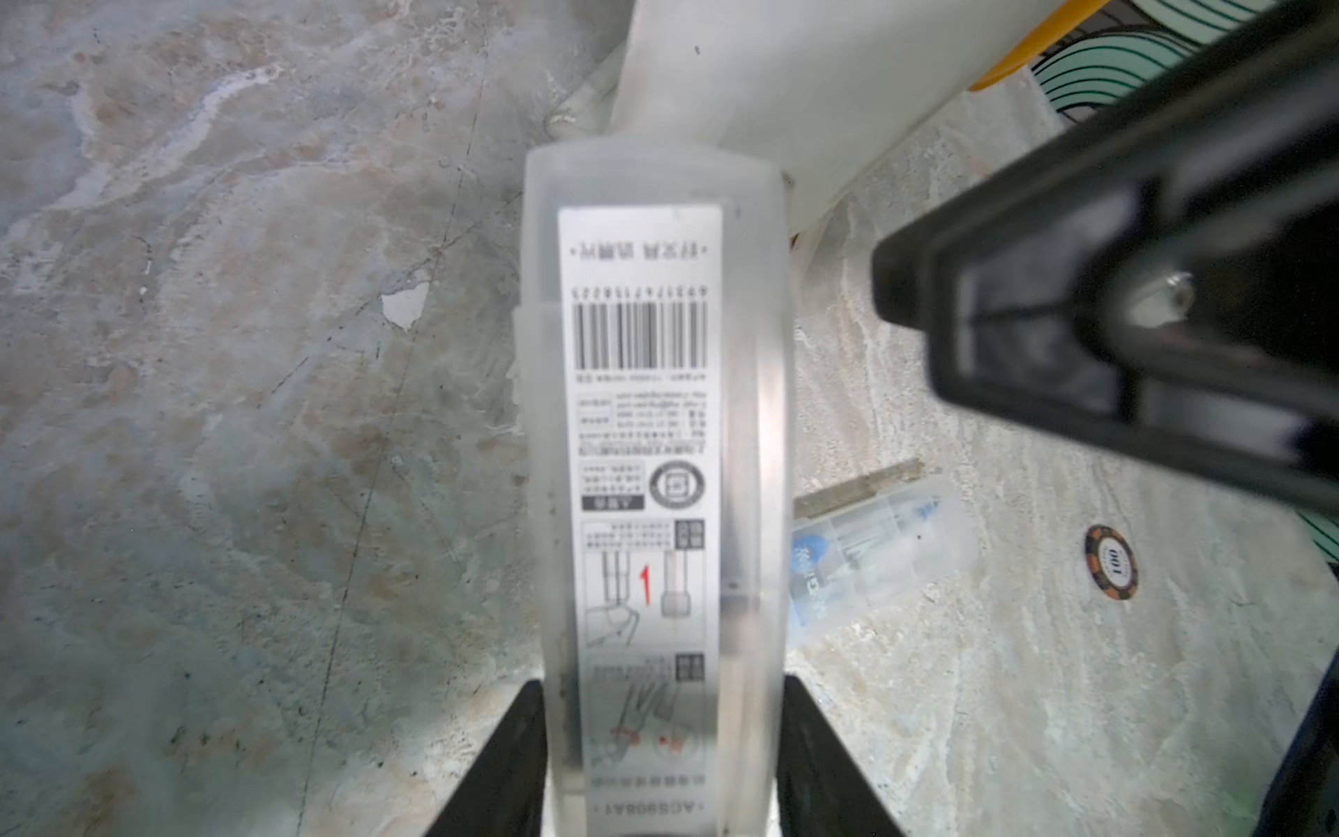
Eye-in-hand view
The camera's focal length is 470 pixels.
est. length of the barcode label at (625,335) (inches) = 0.8
